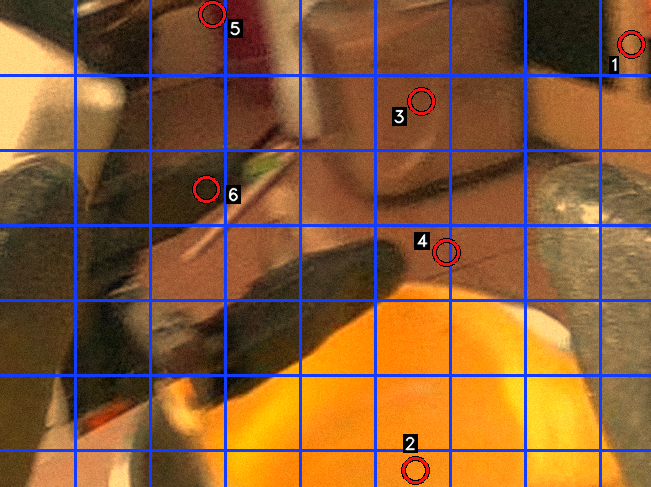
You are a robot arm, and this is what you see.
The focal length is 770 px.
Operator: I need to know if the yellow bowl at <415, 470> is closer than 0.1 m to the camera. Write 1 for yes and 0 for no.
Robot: 0
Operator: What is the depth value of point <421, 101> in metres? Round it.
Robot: 0.44
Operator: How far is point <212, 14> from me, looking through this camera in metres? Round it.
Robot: 0.71
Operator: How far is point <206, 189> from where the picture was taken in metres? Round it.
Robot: 0.26
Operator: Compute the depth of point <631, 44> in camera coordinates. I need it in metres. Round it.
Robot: 0.36
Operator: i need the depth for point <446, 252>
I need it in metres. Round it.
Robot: 0.41
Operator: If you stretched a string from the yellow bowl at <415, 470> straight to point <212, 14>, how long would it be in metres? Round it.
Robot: 0.55
